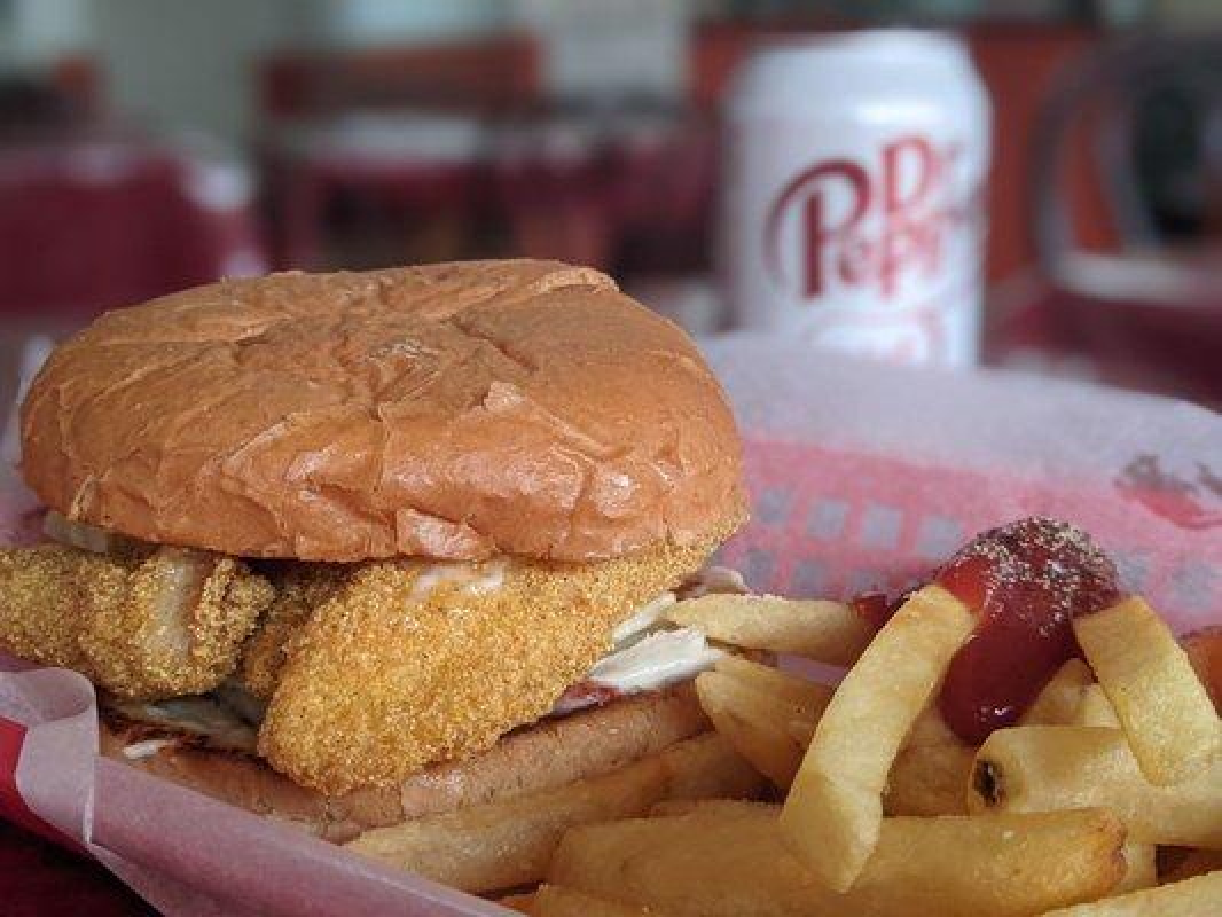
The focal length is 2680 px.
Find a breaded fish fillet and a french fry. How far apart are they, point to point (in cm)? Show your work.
Breaded fish fillet: pixel (443, 663), depth ≈ 43.5 cm
French fry: pixel (549, 812), depth ≈ 44.8 cm
Offset in the image plane ≈ 3.1 cm
Depth offset = 44.8 - 43.5 = 1.3 cm
Straight-line distance = √(offset in the image plane² + depth offset²) = √(3.1² + 1.3²) = 3.4 cm
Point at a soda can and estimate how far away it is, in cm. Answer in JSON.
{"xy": [858, 193], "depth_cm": 64.0}
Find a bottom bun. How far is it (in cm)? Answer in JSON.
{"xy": [432, 785], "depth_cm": 44.6}
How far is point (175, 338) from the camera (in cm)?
48.0
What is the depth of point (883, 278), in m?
0.64
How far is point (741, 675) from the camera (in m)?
0.46
